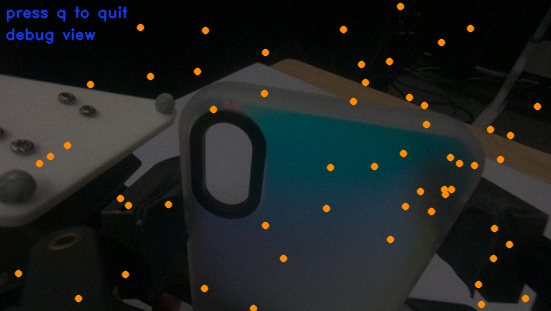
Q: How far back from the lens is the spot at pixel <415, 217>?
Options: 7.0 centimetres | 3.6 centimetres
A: 7.0 centimetres
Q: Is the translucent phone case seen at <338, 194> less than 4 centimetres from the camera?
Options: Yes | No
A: No
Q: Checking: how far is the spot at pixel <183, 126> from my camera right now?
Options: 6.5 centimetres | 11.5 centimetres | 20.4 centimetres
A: 6.5 centimetres
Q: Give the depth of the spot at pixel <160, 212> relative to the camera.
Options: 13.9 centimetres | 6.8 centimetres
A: 6.8 centimetres
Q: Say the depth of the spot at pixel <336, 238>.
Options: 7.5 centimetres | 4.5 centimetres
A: 7.5 centimetres
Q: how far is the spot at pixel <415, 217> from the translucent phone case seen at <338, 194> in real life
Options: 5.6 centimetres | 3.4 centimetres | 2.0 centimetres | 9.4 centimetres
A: 2.0 centimetres
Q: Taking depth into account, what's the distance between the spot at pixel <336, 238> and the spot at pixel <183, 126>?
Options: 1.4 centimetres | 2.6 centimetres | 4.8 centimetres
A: 4.8 centimetres
